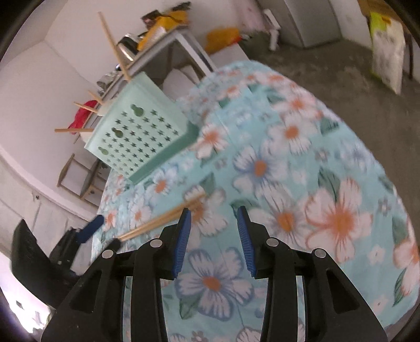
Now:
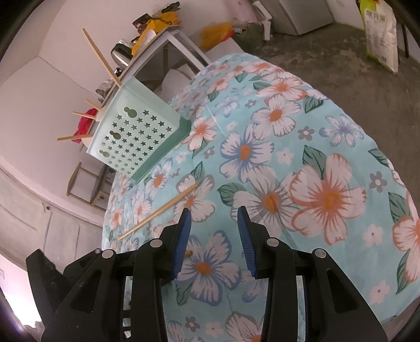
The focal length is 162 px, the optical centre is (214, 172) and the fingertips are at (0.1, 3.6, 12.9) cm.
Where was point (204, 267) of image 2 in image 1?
[213, 283]
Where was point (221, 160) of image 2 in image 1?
[233, 173]
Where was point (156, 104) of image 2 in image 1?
[164, 105]
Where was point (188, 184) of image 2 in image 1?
[196, 195]
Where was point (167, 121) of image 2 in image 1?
[174, 124]
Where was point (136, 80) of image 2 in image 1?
[146, 77]
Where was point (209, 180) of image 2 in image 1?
[220, 193]
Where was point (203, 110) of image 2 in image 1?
[213, 116]
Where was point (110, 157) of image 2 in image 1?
[108, 155]
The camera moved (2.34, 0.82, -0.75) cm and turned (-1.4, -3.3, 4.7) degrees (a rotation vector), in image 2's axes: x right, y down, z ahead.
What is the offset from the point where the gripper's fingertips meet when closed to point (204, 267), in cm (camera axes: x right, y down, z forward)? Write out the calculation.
In image 1: (213, 283)
Lens distortion: too large to triangulate
Depth by eye ≈ 12.8 cm
Right of the camera ≈ -0.9 cm
Down from the camera ≈ 8.6 cm
Offset = (right, down, depth) - fingertips = (-0.9, 8.6, 12.8) - (0.1, 3.6, 12.9) = (-1.0, 5.0, -0.1) cm
Between the fingers? no
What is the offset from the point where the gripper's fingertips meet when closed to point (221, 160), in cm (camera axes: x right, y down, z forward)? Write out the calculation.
In image 1: (233, 173)
Lens distortion: small
With the camera's turn undone = (233, 173) rotated by (1.4, 3.3, -4.7) degrees = (242, 167)
Parallax in x = 242 - 221 = 21 px
Pixels from centre = 242 - 214 = 28 px
Depth = (focal length · move right - pixels from centre · move ahead) / parallax = (162 · 2.34 - 28 · (-0.75)) / 21 = (379.08 - (-21)) / 21 = 400.08 / 21 = 19.1 cm
Right of the camera = (x - centre x) · depth / focal length = (221 - 214) · 19.1 / 162 = 0.8 cm
Down from the camera = (y - centre y) · depth / focal length = (160 - 172) · 19.1 / 162 = -1.4 cm
Offset = (right, down, depth) - fingertips = (0.8, -1.4, 19.1) - (0.1, 3.6, 12.9) = (0.7, -5.0, 6.2) cm
Between the fingers? no
